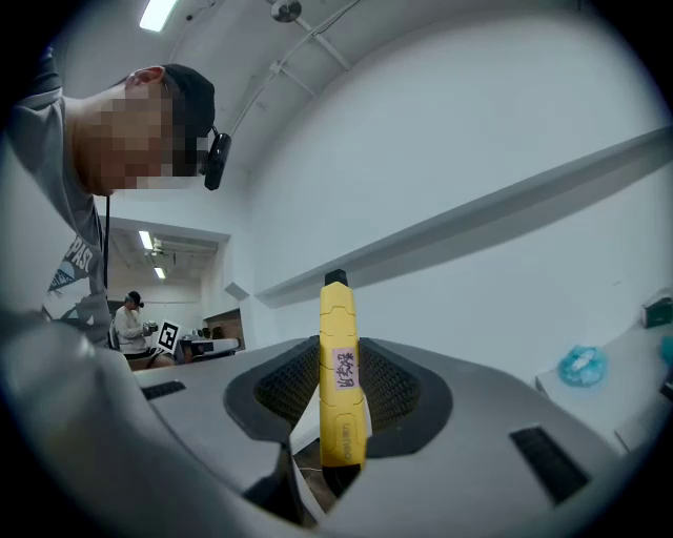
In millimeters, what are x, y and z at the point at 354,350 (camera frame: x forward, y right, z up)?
(105, 10, -61)

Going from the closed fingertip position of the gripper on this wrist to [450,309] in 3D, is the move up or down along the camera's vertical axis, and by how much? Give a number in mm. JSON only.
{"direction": "down", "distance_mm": 127}

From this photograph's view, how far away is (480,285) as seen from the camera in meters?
0.493

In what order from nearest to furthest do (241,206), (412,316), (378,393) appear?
1. (378,393)
2. (412,316)
3. (241,206)

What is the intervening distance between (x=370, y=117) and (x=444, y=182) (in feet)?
1.968

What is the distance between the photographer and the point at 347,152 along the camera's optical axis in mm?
782

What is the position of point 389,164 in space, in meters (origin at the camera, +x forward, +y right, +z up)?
(0.625, 0.219, 0.445)

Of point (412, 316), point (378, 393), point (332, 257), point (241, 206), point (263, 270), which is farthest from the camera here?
point (241, 206)

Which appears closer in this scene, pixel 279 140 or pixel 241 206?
pixel 279 140

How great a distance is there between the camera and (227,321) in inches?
102.48

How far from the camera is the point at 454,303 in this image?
550mm

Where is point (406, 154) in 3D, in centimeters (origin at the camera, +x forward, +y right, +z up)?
(57.5, 28.2, 46.8)

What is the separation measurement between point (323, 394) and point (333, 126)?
1280 millimetres

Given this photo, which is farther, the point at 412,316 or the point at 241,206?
the point at 241,206

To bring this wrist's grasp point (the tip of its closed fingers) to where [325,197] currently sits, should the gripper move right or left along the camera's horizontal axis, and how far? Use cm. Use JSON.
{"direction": "left", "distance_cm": 7.6}

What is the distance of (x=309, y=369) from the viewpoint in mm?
92

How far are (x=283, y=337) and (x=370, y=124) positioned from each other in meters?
1.704

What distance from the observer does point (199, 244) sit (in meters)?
2.613

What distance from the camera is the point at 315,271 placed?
98.2cm

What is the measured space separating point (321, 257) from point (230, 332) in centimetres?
284.3

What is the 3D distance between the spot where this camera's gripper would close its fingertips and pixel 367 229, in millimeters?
626

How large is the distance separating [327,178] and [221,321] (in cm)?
366.9

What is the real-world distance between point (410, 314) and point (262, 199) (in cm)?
158.4

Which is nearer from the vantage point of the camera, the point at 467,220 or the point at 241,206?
the point at 467,220

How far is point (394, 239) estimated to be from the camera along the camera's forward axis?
0.654m

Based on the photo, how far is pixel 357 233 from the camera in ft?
2.357

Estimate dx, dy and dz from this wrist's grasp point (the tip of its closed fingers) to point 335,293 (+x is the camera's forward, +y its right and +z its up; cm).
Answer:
(1.6, 0.4, 3.1)
